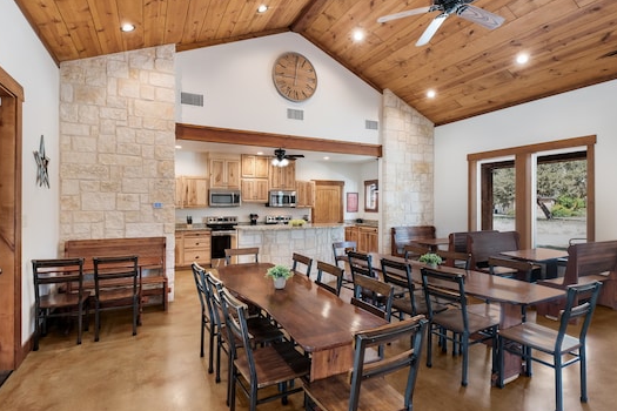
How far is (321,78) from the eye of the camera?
646 cm

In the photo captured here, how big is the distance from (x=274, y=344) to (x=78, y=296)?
2.47 metres

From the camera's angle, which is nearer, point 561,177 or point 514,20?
point 514,20

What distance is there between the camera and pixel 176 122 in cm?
532

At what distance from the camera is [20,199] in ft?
10.2

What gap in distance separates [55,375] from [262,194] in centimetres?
526

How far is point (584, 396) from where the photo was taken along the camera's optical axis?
2.44 meters

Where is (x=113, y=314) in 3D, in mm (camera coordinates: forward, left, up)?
(4464, 2477, -1382)

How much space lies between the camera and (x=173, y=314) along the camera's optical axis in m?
4.44

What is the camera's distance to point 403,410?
169cm

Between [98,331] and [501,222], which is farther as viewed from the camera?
[501,222]

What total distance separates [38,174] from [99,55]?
1.82 metres

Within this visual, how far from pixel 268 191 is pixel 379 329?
652 cm

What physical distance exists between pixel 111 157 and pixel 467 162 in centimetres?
609

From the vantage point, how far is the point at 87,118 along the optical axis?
14.6 feet

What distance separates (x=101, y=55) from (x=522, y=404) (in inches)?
225

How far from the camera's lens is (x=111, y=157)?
4566 millimetres

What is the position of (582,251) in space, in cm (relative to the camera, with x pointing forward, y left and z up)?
(413, -329, -56)

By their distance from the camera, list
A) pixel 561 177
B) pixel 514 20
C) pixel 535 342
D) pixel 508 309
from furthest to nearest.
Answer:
pixel 561 177 > pixel 514 20 > pixel 508 309 > pixel 535 342

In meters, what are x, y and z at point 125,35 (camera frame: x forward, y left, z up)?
(4.15, 2.16, 2.00)

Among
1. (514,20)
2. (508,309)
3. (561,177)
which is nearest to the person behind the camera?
(508,309)

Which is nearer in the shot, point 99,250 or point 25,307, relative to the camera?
point 25,307

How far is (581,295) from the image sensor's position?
2.69 meters
